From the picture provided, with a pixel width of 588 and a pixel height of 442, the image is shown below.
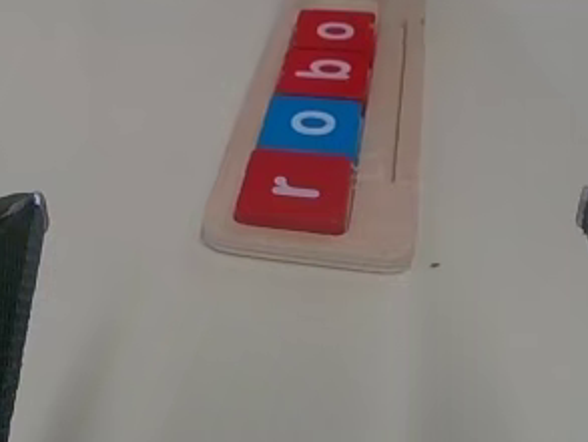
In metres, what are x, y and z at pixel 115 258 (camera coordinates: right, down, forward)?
(-0.052, 0.011, 0.229)

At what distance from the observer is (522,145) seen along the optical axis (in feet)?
0.90

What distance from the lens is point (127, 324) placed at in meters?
0.21

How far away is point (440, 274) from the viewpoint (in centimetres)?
22.7

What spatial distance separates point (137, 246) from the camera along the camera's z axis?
0.23 metres

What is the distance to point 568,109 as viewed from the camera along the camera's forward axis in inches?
11.53

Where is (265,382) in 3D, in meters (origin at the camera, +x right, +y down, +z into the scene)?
(-0.007, 0.039, 0.196)

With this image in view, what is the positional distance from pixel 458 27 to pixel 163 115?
138 mm

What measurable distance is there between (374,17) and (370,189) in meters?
0.12

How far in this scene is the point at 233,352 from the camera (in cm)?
20.3

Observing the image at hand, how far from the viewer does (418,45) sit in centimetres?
32.3

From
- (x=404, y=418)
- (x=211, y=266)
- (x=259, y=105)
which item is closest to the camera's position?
(x=404, y=418)

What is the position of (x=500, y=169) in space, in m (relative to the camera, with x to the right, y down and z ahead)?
(0.068, -0.017, 0.265)

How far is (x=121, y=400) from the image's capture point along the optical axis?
7.50 inches

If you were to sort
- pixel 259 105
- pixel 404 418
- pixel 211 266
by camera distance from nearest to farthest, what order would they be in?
pixel 404 418 → pixel 211 266 → pixel 259 105

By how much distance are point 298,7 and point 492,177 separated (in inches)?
5.37

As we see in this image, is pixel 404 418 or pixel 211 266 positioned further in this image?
pixel 211 266

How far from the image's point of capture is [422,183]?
0.847ft

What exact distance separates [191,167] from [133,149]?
23 mm

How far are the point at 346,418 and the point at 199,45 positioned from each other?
187 millimetres

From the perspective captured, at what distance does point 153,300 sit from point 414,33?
0.18 meters
